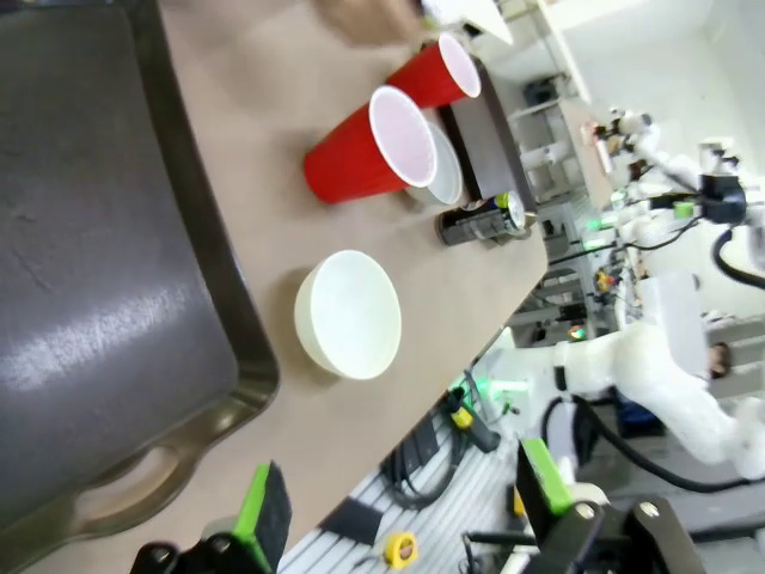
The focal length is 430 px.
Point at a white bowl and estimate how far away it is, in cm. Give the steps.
Pixel: (349, 313)
Edges: (347, 250), (347, 378)
Size in the image = 378 - 250 = 128 px
True size ≈ 10.9 cm
Depth = focal length * true size / size in the image = 430 * 10.9 / 128 = 36.6 cm
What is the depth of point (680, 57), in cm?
294.8
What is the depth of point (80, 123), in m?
0.239
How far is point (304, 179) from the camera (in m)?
0.413
